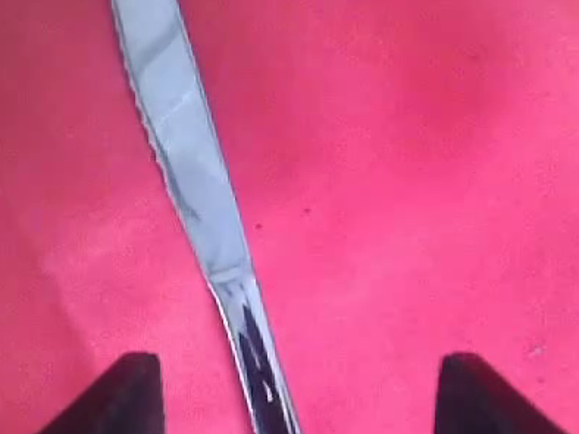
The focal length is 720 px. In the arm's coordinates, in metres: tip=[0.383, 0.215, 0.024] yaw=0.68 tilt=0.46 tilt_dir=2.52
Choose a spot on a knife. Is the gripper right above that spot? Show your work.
Knife: pixel (199, 189)
Where the gripper would land: (324, 372)
Gap right in the image ≈ -0.030 m
Gap up in the image ≈ 0.041 m
Image right, in the arm's axes = (cos(yaw), sin(yaw)) = (cos(0.68), sin(0.68)) = (0.778, 0.629)
Image up, in the arm's axes = (-sin(yaw), cos(yaw)) = (-0.629, 0.778)
Move = gap right × image right + gap up × image up = -0.030 × (0.778, 0.629) + 0.041 × (-0.629, 0.778) = (-0.049, 0.013) m
Target = tip + move = (0.383, 0.215) + (-0.049, 0.013) = (0.334, 0.228) m
Distance to move = √((-0.049)² + 0.013²) = 0.051 m
Lined up (within 0.02 m)? 0.051 ≥ 0.02, so no
